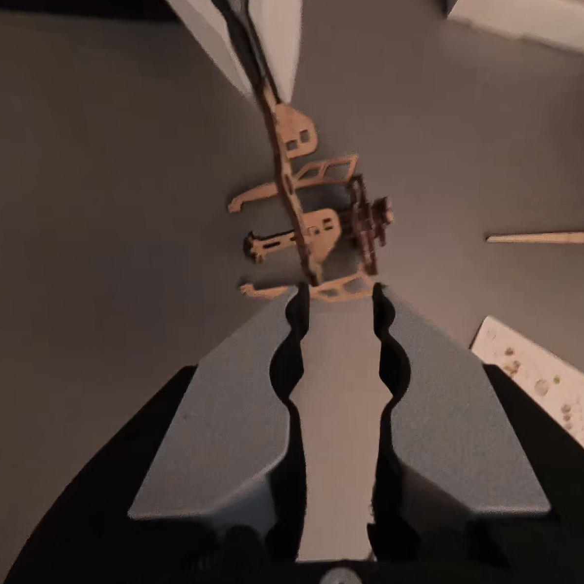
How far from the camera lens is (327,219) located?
0.499ft

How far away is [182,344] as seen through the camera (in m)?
0.23

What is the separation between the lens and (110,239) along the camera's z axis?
0.23 metres

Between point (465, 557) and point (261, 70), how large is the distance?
0.16 m

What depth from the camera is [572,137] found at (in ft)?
0.87

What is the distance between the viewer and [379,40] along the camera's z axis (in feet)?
0.86

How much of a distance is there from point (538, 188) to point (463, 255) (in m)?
0.08

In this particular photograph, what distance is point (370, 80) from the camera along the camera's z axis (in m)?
0.26

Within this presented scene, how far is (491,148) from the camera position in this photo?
0.847 feet

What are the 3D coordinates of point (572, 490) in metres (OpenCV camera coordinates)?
(0.047, 0.033, 0.058)

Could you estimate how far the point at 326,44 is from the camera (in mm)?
258

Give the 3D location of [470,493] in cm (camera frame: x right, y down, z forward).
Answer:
(3.0, 3.4, 6.0)

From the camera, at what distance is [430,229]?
9.76 inches

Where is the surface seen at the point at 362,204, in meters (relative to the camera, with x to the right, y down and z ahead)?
(0.037, -0.043, 0.198)
